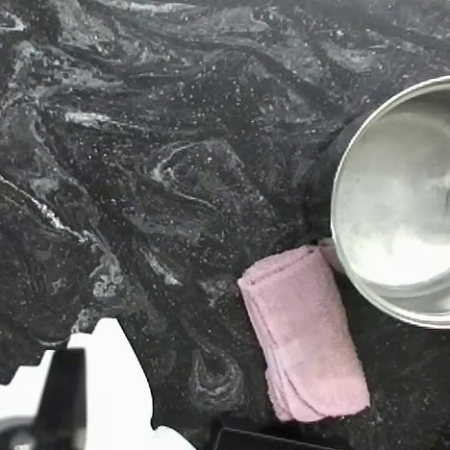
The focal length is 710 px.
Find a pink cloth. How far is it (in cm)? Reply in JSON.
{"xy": [288, 290], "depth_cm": 57.4}
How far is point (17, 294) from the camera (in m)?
0.587
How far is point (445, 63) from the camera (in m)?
0.575
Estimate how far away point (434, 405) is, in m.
0.630
